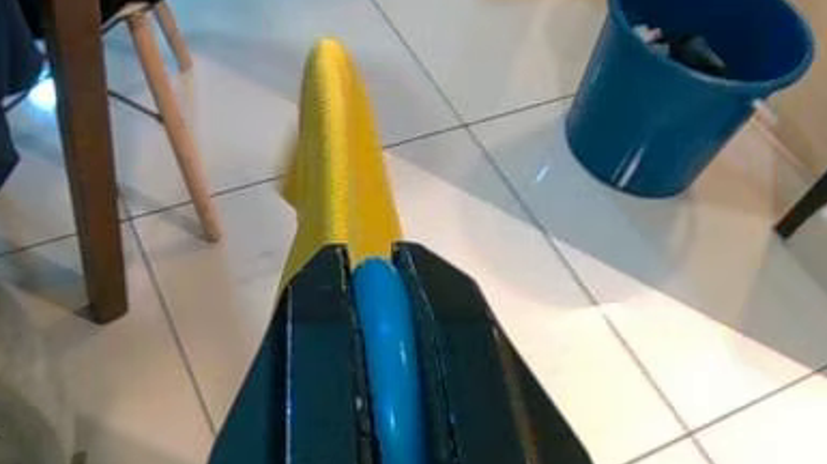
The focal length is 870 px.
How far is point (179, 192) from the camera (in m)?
1.250
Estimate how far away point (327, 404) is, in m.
0.076
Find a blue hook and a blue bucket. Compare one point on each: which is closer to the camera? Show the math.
Blue hook: pixel (385, 383), depth ≈ 7.9 cm
Blue bucket: pixel (690, 78), depth ≈ 112.7 cm
Depths: 7.9 < 112.7
Answer: blue hook
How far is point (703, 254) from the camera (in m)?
1.272
